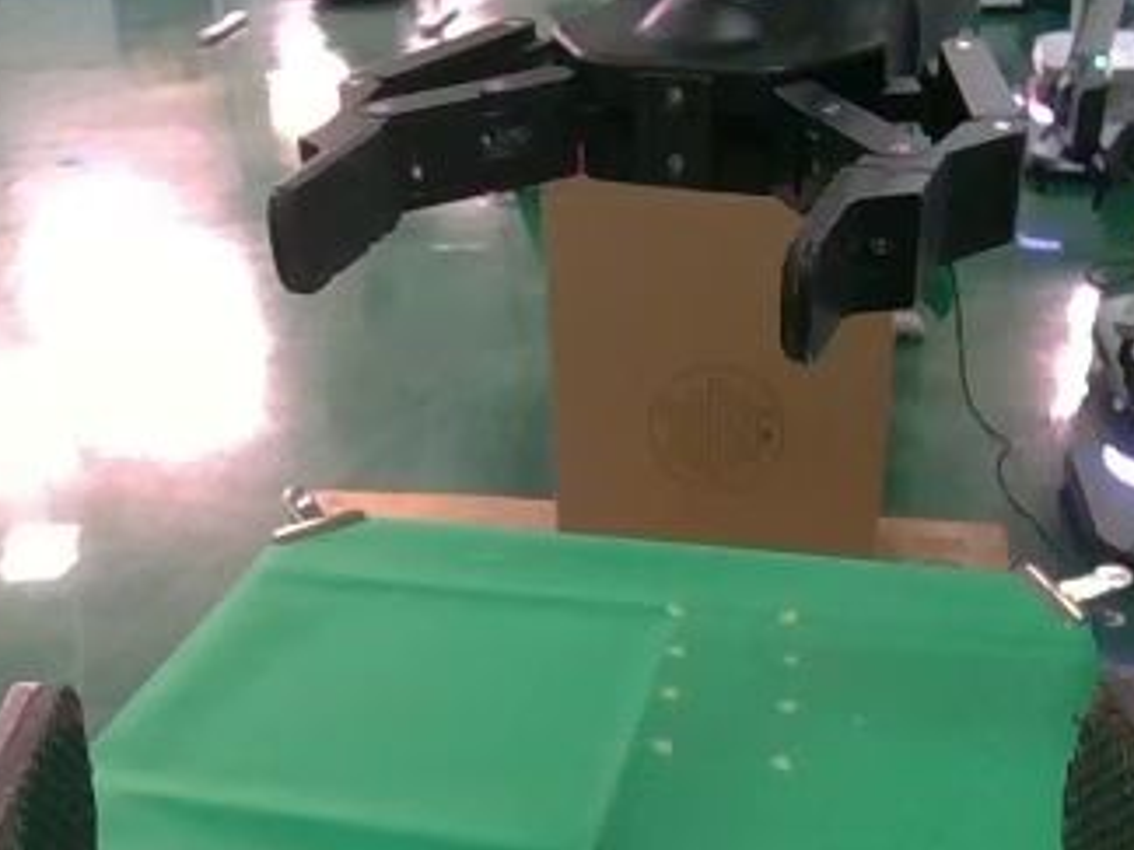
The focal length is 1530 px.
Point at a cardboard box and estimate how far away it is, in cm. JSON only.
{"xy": [719, 438], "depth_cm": 215.2}
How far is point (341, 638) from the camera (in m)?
1.071
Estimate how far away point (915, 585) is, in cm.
114.4
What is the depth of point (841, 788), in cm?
93.5
